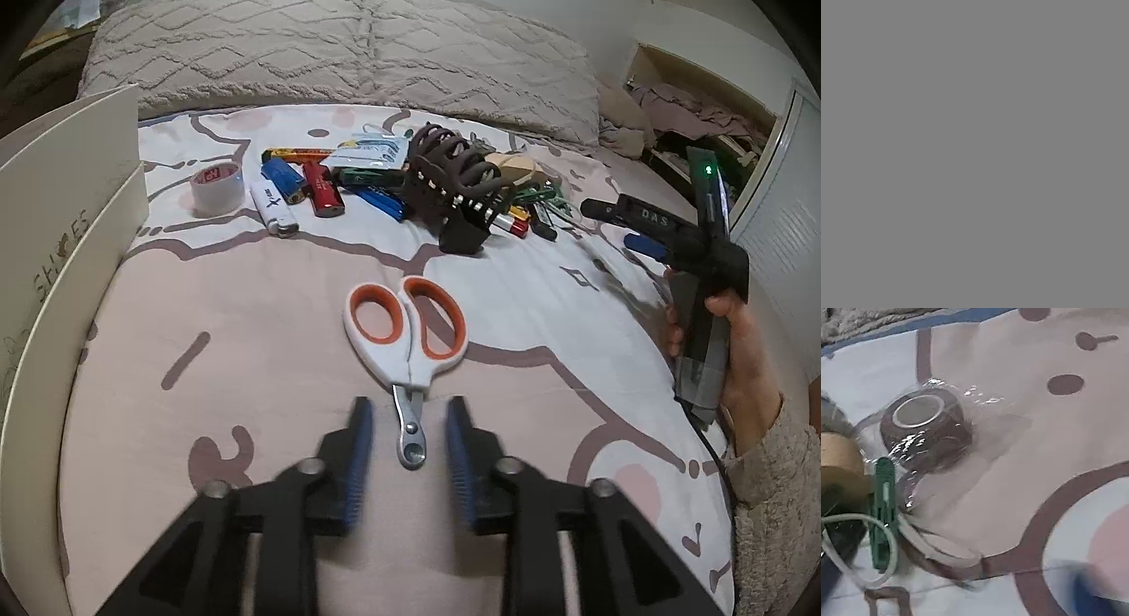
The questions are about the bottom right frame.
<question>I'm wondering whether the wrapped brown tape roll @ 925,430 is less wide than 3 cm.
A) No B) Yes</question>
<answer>A)</answer>
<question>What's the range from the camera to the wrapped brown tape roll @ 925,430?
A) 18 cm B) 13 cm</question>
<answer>A)</answer>
